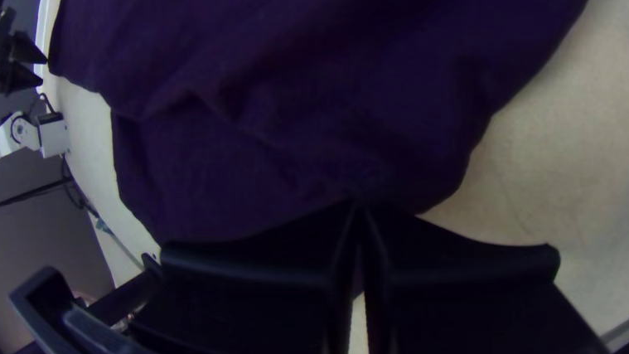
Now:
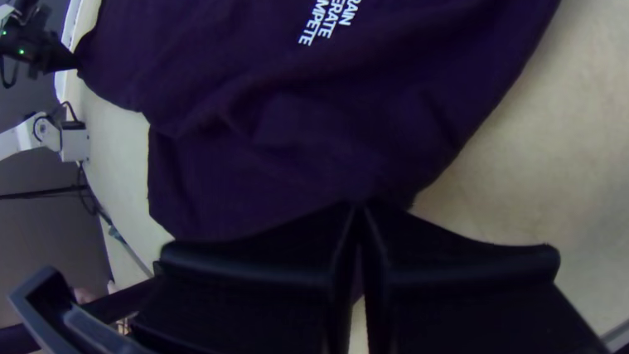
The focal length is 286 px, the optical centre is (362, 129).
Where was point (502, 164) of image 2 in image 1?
[542, 131]
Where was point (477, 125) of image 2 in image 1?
[515, 81]
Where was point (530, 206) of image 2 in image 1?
[572, 181]
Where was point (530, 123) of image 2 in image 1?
[574, 81]
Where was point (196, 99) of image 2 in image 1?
[157, 69]
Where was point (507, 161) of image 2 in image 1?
[548, 127]
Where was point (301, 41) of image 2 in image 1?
out of view
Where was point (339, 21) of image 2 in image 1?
out of view
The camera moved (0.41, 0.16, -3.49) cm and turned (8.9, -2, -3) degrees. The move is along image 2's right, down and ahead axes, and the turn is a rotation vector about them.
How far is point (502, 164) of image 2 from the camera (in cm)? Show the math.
Same point in image 1: (542, 131)
Lens distortion: too large to triangulate
Depth by eye ≈ 12.3 cm
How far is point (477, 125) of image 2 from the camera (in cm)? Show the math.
Same point in image 1: (515, 81)
Lens distortion: too large to triangulate
Depth by eye ≈ 12.0 cm
